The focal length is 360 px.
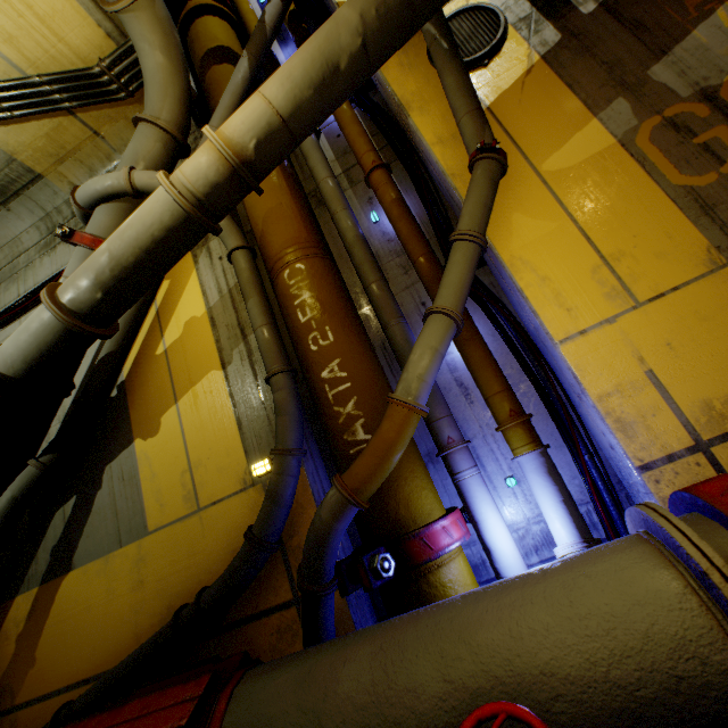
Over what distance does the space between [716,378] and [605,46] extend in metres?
3.20

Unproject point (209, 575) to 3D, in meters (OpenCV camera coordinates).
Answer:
(-1.45, 1.99, 3.43)

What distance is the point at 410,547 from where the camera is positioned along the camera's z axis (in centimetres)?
260

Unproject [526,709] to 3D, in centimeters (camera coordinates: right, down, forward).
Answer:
(51, 109, 115)

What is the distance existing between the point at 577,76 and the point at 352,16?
219cm

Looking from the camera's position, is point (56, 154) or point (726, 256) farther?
point (56, 154)

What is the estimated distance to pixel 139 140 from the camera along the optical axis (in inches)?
163

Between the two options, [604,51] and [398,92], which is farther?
[398,92]

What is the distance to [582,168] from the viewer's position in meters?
3.21

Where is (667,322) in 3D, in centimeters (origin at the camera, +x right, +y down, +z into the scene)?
(228, -31, 274)

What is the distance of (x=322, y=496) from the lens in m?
3.44

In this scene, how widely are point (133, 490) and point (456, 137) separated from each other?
5036 mm

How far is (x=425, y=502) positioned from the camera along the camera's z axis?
2871 mm

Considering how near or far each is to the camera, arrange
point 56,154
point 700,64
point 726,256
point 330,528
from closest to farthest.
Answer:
point 330,528 < point 726,256 < point 700,64 < point 56,154

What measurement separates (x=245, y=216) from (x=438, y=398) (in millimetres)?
3708

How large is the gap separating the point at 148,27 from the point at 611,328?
17.6ft

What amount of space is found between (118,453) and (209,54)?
17.3ft

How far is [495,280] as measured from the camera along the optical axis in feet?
12.1

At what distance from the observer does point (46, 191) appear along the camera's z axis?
5352 millimetres

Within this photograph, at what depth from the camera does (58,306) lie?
311 cm

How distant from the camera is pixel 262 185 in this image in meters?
4.02

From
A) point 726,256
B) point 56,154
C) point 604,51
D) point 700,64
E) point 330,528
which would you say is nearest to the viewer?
point 330,528

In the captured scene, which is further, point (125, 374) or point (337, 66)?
point (125, 374)
